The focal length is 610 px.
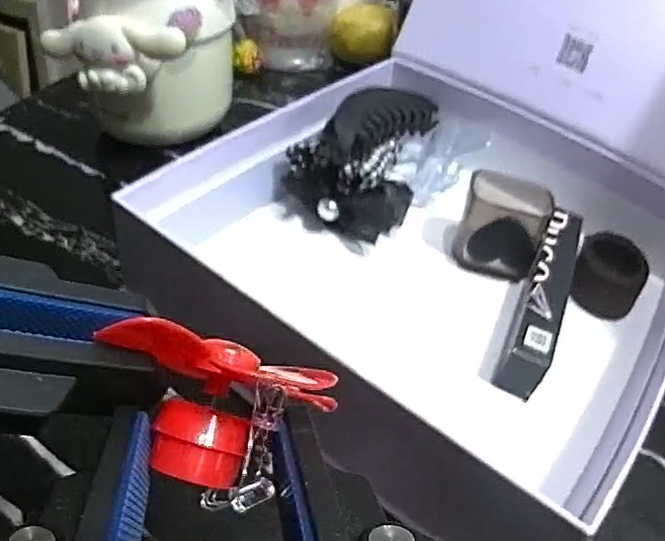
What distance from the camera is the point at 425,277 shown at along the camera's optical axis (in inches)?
12.07

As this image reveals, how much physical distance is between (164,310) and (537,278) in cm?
17.1

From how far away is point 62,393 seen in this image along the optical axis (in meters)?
0.101

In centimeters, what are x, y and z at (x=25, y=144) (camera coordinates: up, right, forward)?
(8.6, -20.5, 36.7)

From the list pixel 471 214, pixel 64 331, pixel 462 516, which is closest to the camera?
pixel 64 331

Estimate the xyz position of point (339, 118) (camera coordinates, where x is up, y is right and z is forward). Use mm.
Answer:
(74, 5, 291)

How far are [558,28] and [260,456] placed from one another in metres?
0.309

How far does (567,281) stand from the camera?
275 millimetres

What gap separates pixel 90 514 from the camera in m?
0.079

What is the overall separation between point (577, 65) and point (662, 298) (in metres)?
0.138

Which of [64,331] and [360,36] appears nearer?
[64,331]

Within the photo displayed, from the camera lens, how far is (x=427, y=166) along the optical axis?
346 millimetres

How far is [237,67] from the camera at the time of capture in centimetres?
45.5

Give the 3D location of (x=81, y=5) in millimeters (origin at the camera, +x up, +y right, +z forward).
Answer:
(157, -141, 310)

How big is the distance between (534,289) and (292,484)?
0.205m

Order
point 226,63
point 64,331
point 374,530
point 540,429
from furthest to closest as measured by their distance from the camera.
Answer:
point 226,63, point 540,429, point 64,331, point 374,530

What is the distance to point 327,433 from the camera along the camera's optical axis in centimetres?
21.6

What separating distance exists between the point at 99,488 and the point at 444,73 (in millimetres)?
335

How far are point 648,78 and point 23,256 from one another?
14.08 inches

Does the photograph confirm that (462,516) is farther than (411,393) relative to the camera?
No

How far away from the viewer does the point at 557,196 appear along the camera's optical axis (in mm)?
349

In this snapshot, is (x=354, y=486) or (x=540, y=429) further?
(x=540, y=429)

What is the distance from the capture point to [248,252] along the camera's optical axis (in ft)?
1.001
